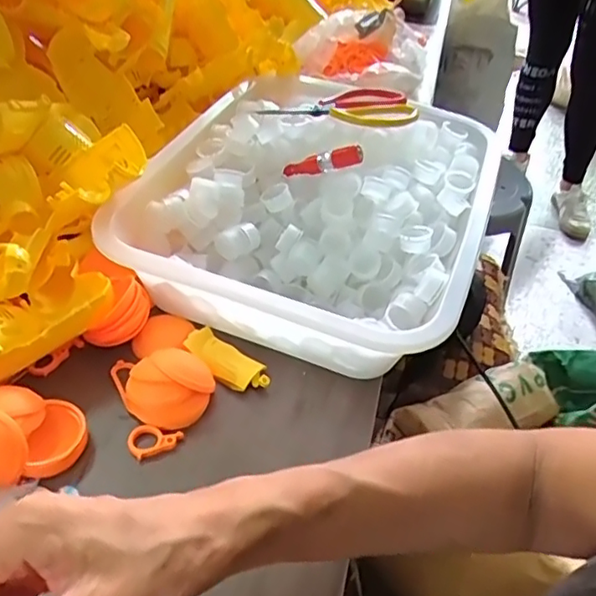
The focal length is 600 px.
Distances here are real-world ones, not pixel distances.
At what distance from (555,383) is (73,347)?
26.23 inches

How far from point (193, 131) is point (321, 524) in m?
0.398

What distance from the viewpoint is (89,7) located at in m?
0.551

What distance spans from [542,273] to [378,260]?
1.285 metres

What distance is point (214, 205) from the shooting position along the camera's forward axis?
541mm

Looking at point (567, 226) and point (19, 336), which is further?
point (567, 226)

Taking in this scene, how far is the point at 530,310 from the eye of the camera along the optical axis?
61.19 inches

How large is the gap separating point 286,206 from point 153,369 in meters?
0.208

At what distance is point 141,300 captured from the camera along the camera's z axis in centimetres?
49.3

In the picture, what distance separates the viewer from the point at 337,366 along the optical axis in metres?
0.483

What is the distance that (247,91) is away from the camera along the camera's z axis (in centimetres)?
64.1

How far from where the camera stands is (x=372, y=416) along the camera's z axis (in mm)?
480

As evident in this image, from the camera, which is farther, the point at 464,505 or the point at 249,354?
the point at 249,354

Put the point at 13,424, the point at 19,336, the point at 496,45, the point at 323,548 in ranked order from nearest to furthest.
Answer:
the point at 323,548
the point at 13,424
the point at 19,336
the point at 496,45

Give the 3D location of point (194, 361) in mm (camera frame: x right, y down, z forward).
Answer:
(-80, 49, 465)

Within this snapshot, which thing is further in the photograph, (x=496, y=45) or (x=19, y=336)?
(x=496, y=45)

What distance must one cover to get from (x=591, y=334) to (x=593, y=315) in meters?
0.078

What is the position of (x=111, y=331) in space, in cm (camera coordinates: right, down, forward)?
(-14.6, 2.6, 47.2)

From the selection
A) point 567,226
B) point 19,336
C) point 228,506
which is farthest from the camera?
point 567,226

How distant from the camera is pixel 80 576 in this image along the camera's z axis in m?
0.223

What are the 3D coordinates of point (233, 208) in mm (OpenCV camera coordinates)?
(-59, -83, 556)

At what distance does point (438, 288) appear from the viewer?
1.588ft

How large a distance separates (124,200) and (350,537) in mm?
340
